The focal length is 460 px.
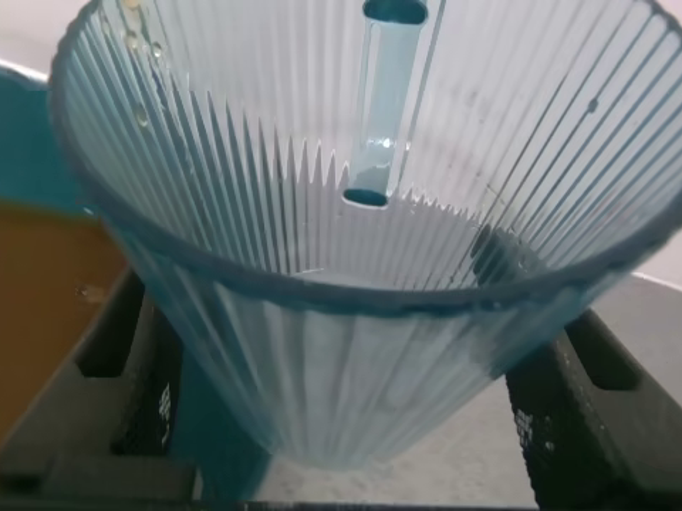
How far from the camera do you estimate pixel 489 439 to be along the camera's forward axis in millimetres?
369

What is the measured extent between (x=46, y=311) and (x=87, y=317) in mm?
21

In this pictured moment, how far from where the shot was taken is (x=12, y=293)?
0.227 metres

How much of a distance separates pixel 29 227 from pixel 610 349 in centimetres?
27.6

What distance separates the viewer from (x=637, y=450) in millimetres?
72

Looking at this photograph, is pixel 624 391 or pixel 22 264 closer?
pixel 624 391

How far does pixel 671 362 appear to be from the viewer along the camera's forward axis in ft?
1.956

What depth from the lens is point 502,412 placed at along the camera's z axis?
1.285 feet

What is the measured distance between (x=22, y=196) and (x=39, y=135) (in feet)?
0.134

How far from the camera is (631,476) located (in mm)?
69

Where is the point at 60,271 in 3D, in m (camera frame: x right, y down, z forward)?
(-0.157, 0.009, 0.244)

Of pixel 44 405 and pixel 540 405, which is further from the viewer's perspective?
pixel 540 405

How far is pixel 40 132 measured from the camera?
0.228 meters

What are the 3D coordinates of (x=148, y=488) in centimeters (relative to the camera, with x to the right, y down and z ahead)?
(-2.5, 3.1, 5.8)

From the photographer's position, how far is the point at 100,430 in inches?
2.58

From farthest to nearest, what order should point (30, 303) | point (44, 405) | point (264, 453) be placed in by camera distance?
point (30, 303), point (264, 453), point (44, 405)

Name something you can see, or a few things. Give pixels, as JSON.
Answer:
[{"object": "cup", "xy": [388, 256]}]

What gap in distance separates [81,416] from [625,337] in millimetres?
626
